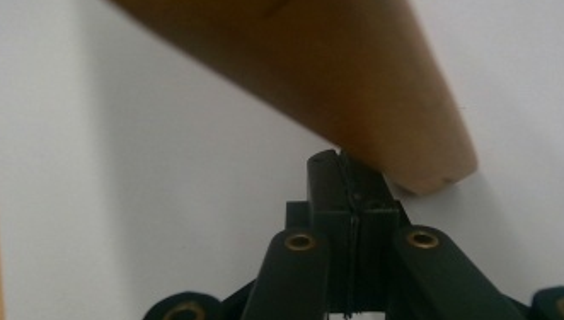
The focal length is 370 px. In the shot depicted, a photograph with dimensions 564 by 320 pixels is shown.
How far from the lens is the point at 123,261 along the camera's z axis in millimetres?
133

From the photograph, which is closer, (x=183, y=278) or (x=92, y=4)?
(x=183, y=278)

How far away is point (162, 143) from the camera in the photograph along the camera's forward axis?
14.9cm

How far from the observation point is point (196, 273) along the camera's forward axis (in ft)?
0.42

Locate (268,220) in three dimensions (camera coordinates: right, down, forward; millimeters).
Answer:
(-4, 20, 123)

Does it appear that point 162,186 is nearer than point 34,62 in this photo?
Yes

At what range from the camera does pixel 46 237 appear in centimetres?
14.0

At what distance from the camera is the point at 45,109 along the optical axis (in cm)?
16.2

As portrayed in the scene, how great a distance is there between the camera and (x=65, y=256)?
136mm

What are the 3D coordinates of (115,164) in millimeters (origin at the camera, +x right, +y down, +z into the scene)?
(-65, 2, 148)

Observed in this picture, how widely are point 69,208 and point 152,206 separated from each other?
32mm

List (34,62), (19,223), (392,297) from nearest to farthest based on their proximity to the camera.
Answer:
(392,297) < (19,223) < (34,62)

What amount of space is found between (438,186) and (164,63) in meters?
0.12

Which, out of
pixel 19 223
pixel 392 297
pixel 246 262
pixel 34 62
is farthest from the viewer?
pixel 34 62

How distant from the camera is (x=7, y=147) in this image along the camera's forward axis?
0.16 metres

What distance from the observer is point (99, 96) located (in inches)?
6.38

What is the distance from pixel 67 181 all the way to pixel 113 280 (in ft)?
0.15

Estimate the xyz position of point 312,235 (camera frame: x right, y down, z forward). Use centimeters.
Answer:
(0.6, 1.5, 7.2)

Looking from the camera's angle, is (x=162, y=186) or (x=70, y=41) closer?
(x=162, y=186)

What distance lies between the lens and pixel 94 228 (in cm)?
13.9

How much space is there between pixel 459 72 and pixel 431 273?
111 millimetres

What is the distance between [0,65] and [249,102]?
119 millimetres

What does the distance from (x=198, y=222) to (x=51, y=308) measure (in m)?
0.06
